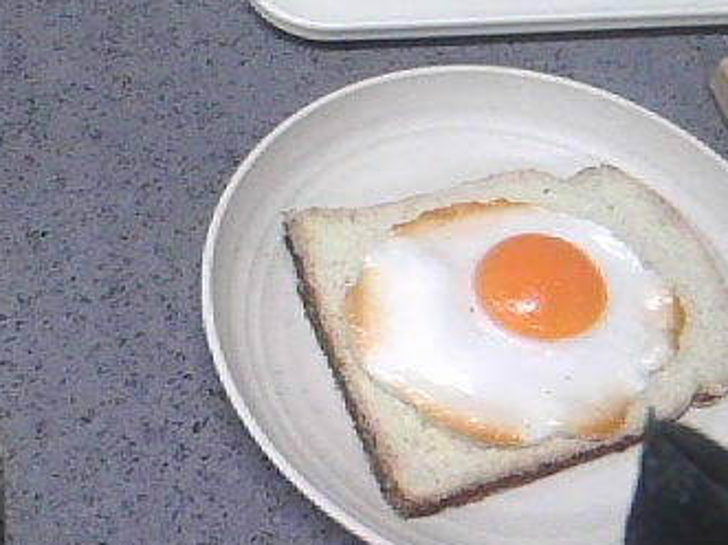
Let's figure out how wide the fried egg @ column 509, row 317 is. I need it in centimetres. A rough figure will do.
9 cm
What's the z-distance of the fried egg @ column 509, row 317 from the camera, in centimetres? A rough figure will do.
33 cm
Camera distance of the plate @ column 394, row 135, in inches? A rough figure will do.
16 in
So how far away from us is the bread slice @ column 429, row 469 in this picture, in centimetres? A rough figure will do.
31 cm
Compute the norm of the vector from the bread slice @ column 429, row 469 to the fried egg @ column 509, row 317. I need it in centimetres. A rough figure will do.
5 cm
